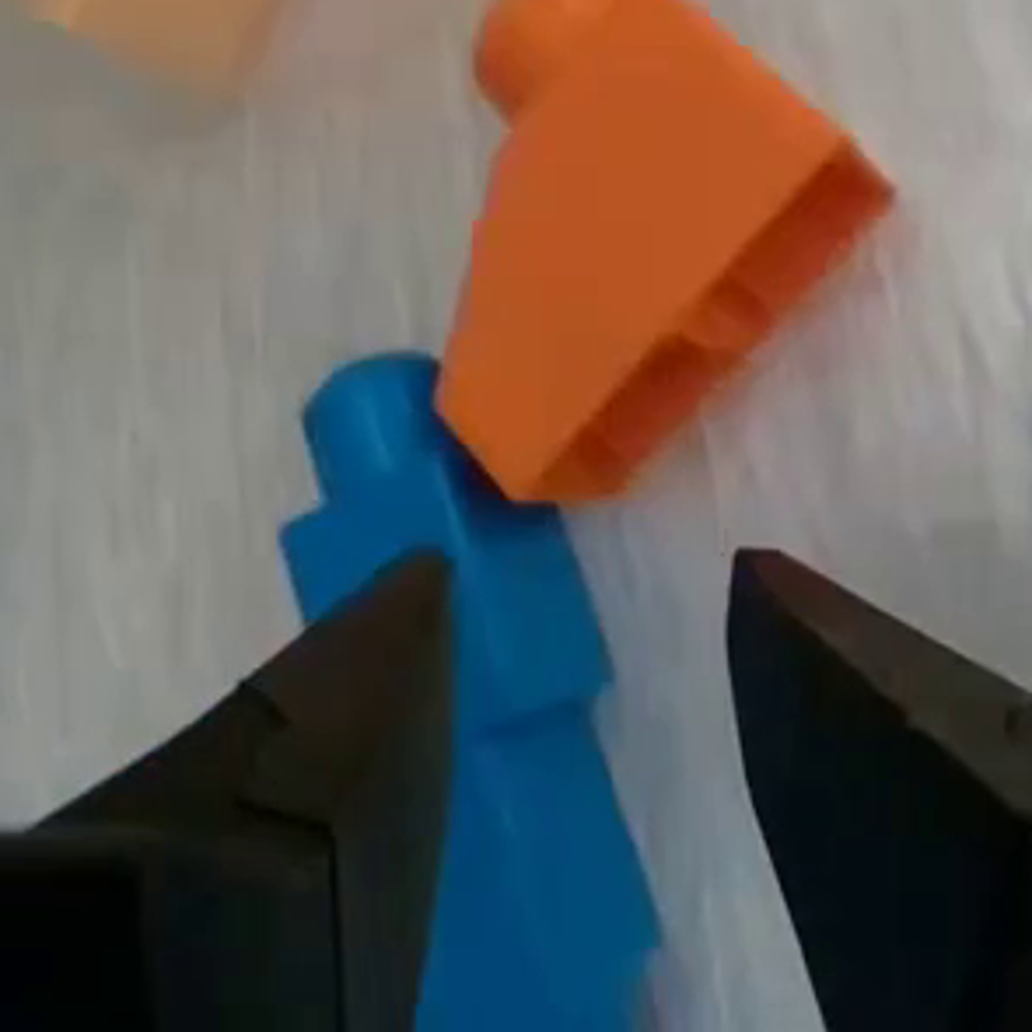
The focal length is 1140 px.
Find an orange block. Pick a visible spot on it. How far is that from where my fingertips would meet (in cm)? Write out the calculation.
Where the fingertips would meet: pixel (607, 590), depth ≈ 10.9 cm
Orange block: pixel (648, 236), depth ≈ 14.5 cm
Forward = object depth - fingertip depth = 14.5 - 10.9 = 3.6 cm
Right of the fingertips ≈ 0.9 cm
Down from the fingertips ≈ -3.9 cm
Total distance = √(forward² + right² + down²) = √(3.6² + 0.9² + (-3.9)²) = 5.4 cm
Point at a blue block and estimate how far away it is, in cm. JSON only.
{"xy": [498, 715], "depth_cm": 15.5}
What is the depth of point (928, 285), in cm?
15.8
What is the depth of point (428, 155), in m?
0.203
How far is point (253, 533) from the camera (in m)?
0.219
